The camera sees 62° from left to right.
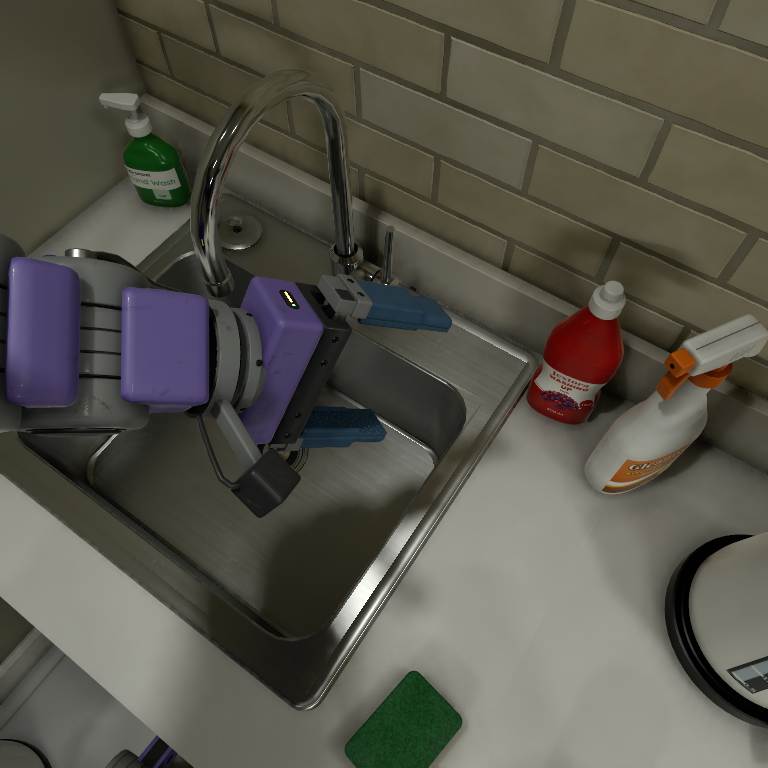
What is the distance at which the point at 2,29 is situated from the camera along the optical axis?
28.37 inches

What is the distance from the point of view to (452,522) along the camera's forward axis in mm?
702

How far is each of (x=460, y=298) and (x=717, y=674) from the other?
491 mm

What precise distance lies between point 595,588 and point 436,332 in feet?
1.169

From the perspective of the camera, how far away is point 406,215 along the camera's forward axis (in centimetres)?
79.1

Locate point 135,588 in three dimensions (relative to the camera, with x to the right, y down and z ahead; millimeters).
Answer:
(-260, 214, 668)

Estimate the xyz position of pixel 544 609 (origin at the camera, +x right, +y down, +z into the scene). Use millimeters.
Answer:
(165, 232, 656)

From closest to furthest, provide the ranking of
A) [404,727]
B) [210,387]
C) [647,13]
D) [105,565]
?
1. [210,387]
2. [647,13]
3. [404,727]
4. [105,565]

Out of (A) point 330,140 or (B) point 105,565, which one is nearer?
(A) point 330,140

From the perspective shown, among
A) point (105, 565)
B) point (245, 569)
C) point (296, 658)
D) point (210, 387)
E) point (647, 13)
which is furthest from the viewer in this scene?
point (245, 569)

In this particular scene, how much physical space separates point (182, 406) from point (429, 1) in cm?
43.3

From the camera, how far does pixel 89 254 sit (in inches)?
13.11

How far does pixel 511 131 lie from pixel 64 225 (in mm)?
662

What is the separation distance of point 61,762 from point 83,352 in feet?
4.622

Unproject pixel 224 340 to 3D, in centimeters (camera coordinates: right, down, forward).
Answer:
(-8.6, -2.4, 34.6)

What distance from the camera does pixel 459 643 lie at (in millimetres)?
640

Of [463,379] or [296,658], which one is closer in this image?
[296,658]

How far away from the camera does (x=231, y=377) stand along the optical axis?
1.146 feet

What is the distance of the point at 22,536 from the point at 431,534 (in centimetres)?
44.5

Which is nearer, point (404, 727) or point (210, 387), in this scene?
point (210, 387)

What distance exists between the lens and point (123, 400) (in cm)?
31.3

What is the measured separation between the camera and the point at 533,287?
74.6 cm

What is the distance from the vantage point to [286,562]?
0.850 metres
